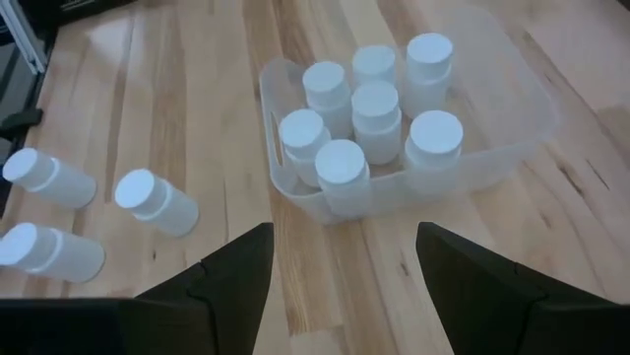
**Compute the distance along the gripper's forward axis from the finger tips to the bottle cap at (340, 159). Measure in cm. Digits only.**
12.4

